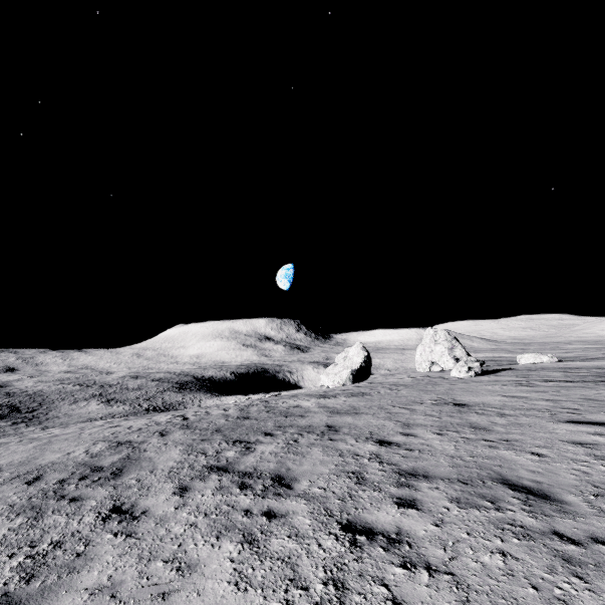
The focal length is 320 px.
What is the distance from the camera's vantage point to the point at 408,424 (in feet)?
32.4

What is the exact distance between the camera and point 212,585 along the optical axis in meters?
3.52

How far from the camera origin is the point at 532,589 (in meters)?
3.10

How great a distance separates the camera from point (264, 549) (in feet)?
13.3

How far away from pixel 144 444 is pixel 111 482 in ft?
10.6

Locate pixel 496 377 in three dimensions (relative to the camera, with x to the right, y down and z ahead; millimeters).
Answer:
(12699, 5044, 21250)

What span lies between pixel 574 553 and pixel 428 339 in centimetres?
4094

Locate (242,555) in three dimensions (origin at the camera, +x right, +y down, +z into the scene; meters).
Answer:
(-0.75, 3.18, 3.99)

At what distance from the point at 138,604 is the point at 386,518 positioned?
3.12 metres

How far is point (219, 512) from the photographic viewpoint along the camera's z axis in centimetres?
514

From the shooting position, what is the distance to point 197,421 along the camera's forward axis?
45.3 ft

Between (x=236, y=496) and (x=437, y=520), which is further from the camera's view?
(x=236, y=496)

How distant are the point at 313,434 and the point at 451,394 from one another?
27.8ft

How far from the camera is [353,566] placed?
11.8ft

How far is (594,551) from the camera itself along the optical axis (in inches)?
139

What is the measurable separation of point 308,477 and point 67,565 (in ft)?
12.5

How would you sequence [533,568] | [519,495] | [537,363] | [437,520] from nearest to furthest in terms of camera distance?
[533,568], [437,520], [519,495], [537,363]

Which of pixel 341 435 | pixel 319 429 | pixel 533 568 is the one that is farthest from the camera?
pixel 319 429

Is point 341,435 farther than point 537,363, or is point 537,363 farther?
point 537,363

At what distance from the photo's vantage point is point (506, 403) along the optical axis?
1189 centimetres

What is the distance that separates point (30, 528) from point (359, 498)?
5344 mm

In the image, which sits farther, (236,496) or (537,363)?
(537,363)

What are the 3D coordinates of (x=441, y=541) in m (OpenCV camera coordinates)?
(1.68, 2.90, 3.88)
